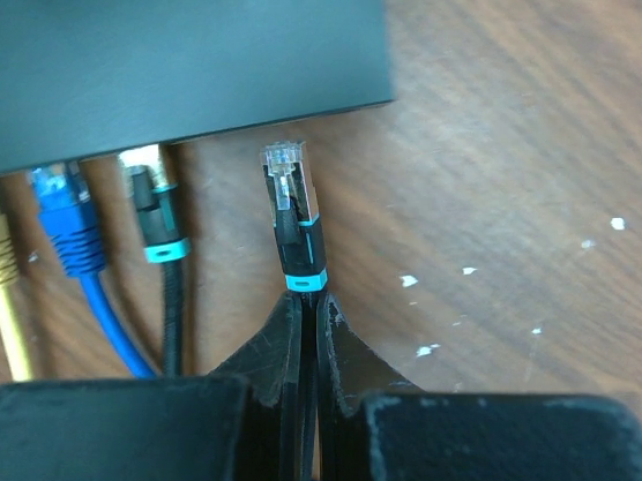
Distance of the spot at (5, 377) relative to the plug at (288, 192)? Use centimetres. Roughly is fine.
13 centimetres
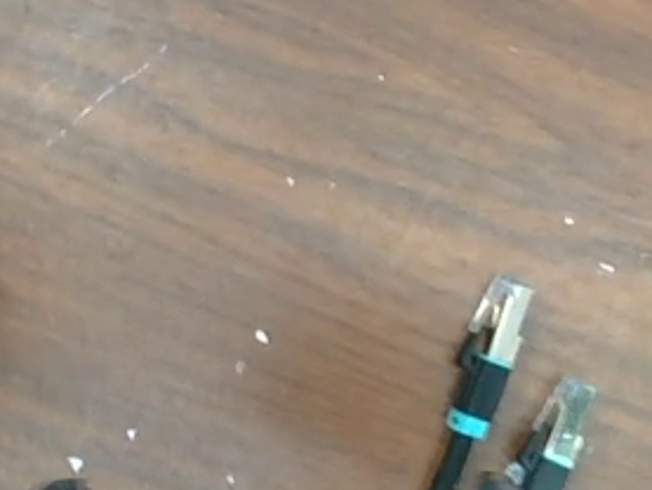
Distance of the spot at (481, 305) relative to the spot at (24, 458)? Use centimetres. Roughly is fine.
14 centimetres
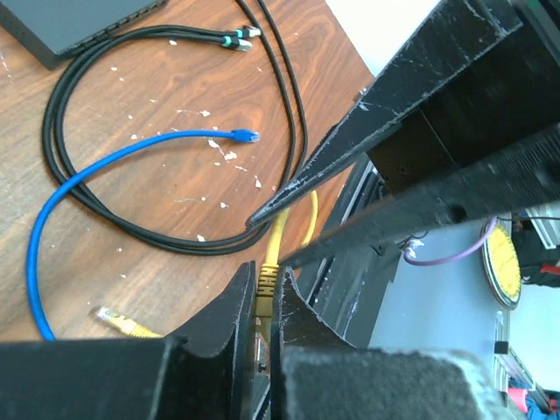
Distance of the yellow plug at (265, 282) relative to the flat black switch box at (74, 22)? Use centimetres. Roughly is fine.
29 centimetres
